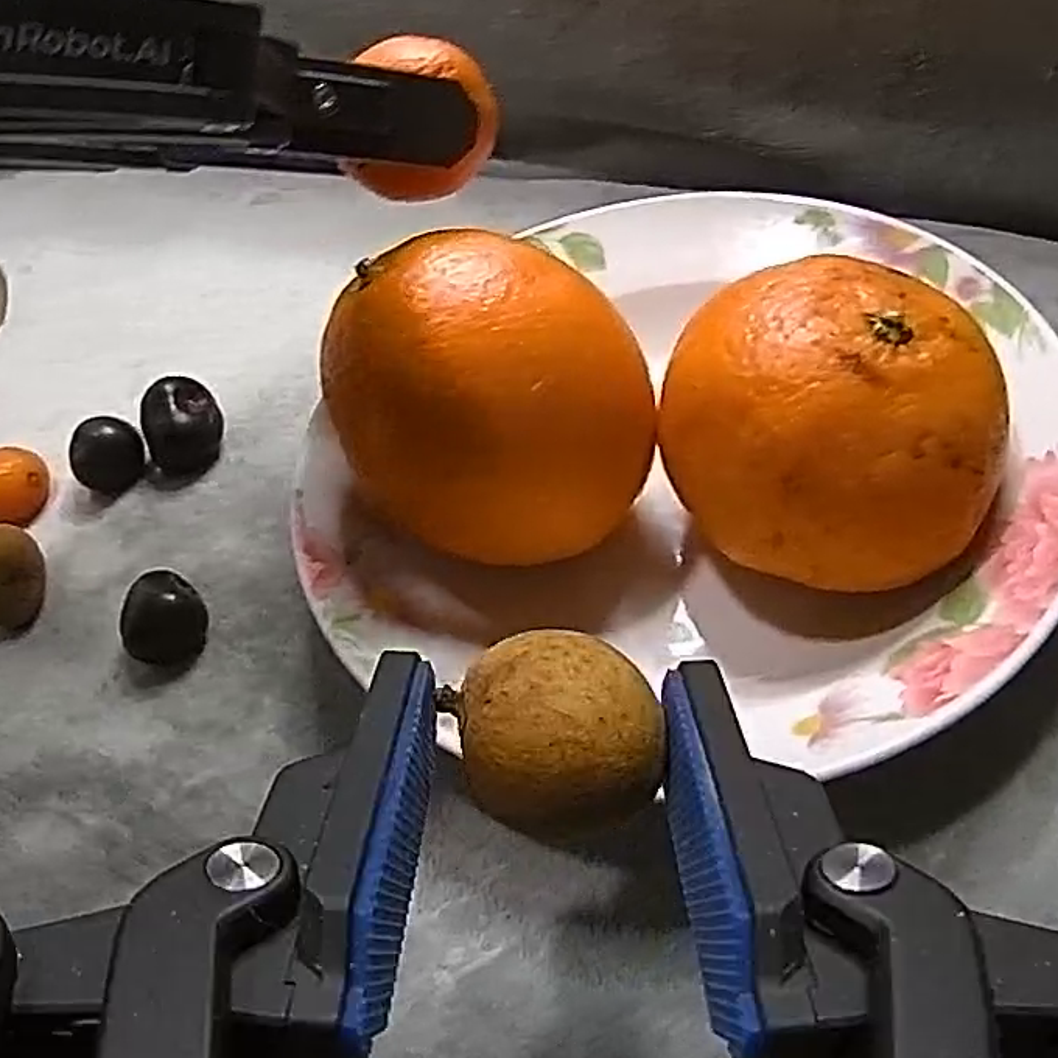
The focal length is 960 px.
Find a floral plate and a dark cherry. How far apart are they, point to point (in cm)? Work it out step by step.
Floral plate: at (837, 685), depth ≈ 16.6 cm
Dark cherry: at (181, 411), depth ≈ 26.3 cm
Difference in the image plane ≈ 16.6 cm
Depth difference = 26.3 - 16.6 = 9.7 cm
Total distance = √(difference in the image plane² + depth difference²) = √(16.6² + 9.7²) = 19.2 cm
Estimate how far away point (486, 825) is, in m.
0.18
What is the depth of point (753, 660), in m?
0.19
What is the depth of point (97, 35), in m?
0.11
